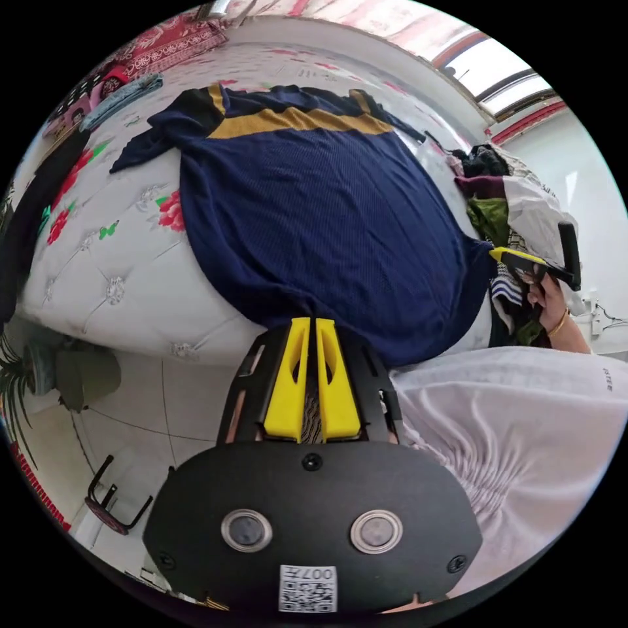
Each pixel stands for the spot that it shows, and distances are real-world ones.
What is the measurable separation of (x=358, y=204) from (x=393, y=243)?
0.084m

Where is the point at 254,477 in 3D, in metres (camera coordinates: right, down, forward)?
(-0.018, 0.047, 0.041)

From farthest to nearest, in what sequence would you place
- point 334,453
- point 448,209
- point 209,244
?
point 448,209 > point 209,244 > point 334,453

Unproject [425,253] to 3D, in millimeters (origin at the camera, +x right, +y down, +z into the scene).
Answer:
(202, -120, 293)

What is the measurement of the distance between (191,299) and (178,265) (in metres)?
0.045

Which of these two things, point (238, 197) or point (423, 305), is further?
point (423, 305)

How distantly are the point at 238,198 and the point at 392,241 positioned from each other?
0.776ft

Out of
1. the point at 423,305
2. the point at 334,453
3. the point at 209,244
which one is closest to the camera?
the point at 334,453

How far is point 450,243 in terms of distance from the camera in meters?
0.333

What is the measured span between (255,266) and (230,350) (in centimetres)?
10.0

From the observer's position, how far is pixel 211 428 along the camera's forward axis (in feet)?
2.772

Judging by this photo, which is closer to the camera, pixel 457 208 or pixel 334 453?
pixel 334 453

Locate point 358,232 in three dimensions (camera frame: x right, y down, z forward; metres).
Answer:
(0.062, -0.125, 0.248)

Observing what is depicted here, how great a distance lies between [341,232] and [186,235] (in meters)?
0.203

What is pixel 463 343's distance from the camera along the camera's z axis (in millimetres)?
334

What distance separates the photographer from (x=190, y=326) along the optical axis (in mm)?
176

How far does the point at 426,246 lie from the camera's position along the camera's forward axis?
11.66 inches

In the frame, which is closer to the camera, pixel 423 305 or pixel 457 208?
pixel 423 305

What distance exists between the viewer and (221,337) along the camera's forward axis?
0.189m

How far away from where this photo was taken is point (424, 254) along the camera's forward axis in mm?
291

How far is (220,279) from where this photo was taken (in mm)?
182

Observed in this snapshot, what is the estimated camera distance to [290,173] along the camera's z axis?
0.735 feet

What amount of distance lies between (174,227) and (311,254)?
0.180 m
